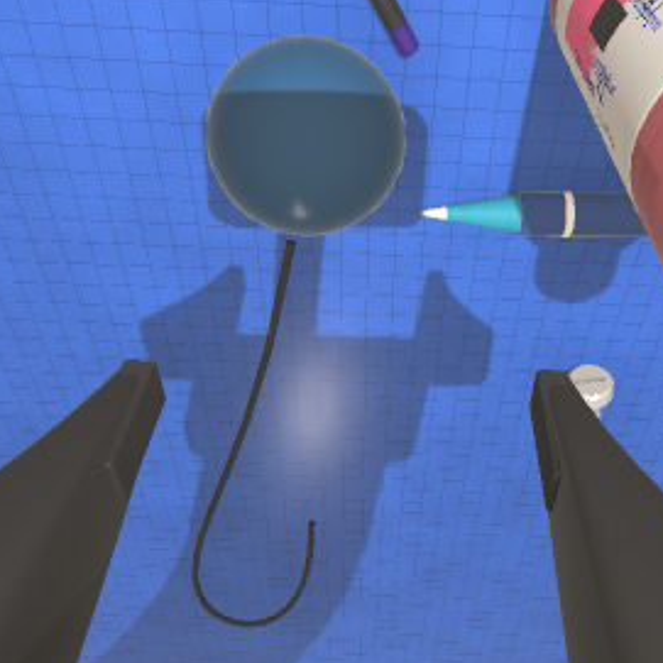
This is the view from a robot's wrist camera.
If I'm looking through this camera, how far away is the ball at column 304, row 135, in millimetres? 197
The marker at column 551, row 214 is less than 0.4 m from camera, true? yes
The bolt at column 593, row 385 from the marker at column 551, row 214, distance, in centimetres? 11.1
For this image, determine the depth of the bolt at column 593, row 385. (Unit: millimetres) 331
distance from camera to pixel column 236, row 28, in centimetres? 23.8
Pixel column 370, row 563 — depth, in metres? 0.496
